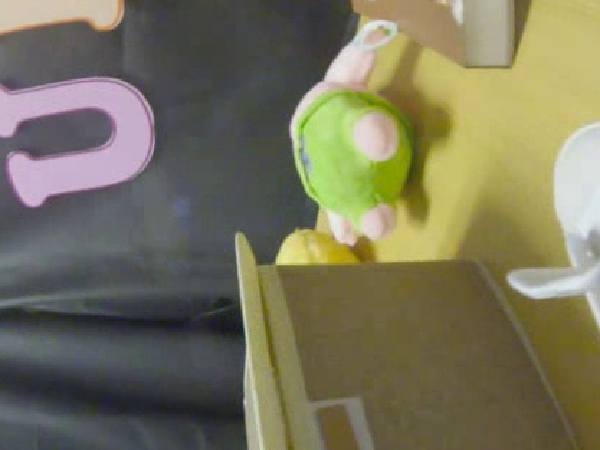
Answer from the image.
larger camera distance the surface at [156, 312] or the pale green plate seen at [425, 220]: Not found
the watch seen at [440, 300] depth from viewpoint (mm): Not in frame
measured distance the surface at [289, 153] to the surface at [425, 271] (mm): 606
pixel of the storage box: [433, 433]
